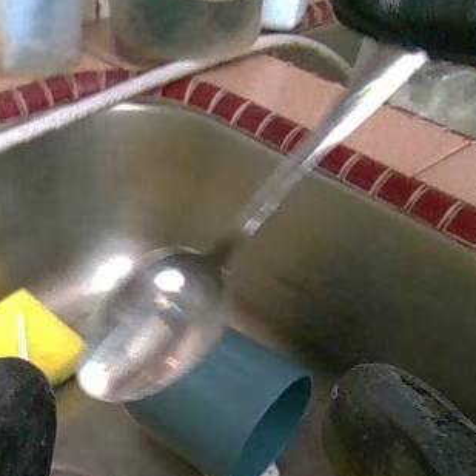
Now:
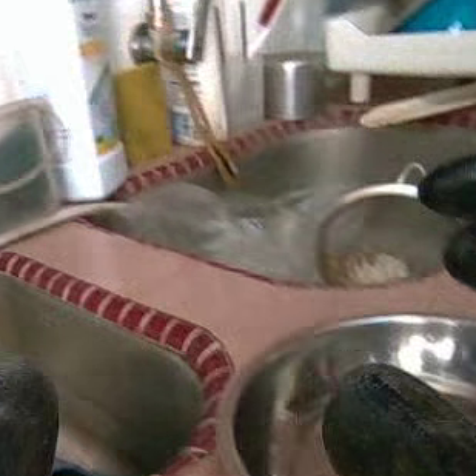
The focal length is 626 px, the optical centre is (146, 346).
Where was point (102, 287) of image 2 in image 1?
[370, 156]
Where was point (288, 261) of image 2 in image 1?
hidden
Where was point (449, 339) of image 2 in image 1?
out of view
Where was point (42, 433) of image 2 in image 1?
on the gripper
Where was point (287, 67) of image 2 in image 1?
out of view
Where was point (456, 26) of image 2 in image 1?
out of view
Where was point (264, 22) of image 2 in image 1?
out of view
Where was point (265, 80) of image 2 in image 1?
out of view
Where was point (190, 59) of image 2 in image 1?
out of view
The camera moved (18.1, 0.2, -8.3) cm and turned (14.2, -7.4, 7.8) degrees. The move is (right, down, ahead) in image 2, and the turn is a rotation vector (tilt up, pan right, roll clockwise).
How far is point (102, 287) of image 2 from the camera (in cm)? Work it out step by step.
Same point in image 1: (370, 156)
Lens distortion: small
Without the rotation = (370, 156) rotated by (-14.2, 7.4, -7.8) degrees = (434, 277)
Disparity in x = 434 - 102 = 332 px
Pixels from centre = 434 - 146 = 288 px
Depth = (focal length * move right - pixels from centre * move ahead) / disparity = (626 * 18.1 - 288 * (-8.3)) / 332 = (11330.6 - (-2390.4)) / 332 = 13721 / 332 = 41.3 cm
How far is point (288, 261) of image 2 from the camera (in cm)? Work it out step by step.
Same point in image 1: hidden, so can't triangulate
Estimated depth ≈ 66.4 cm
